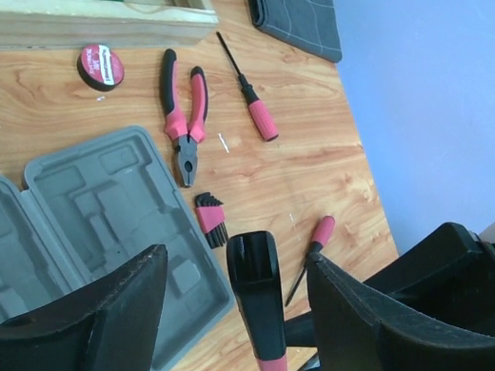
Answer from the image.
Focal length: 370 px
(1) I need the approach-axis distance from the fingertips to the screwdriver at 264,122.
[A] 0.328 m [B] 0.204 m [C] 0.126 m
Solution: A
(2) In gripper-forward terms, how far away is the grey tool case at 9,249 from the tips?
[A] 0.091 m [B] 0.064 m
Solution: B
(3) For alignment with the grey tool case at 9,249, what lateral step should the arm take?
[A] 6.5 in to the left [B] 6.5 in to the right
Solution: A
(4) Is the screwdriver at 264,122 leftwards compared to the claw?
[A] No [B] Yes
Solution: A
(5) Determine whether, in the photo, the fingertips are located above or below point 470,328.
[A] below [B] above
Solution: B
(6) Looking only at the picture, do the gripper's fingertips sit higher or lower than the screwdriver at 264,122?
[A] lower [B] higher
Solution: A
